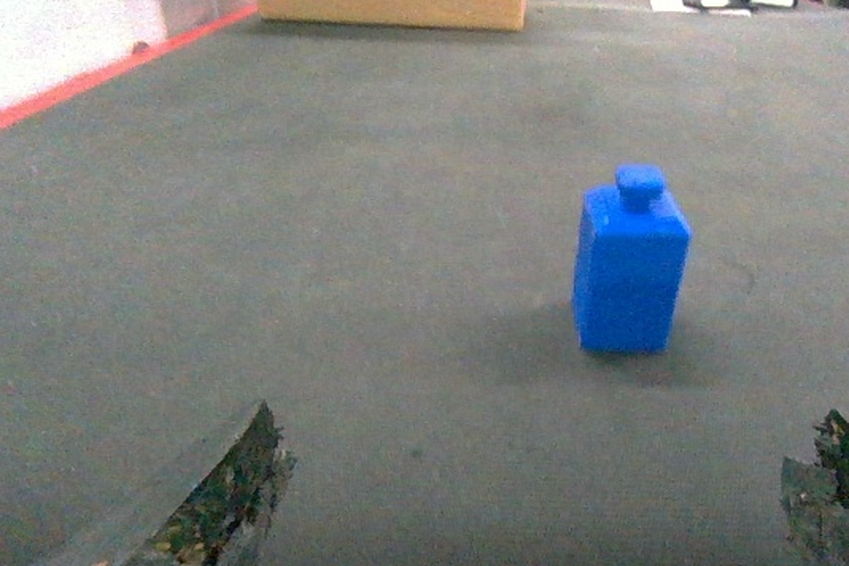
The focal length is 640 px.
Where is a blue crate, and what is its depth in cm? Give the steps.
Position in the image: (633, 228)
Endpoints: (622, 350), (642, 165)
Size in the image = sqrt((642 - 622)^2 + (350 - 165)^2) = 186 px
True size ≈ 9.6 cm
Distance = focal length * true size / size in the image = 640 * 9.6 / 186 = 33.0 cm
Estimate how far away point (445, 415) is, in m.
0.297
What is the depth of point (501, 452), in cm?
28.1
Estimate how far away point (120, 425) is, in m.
0.291
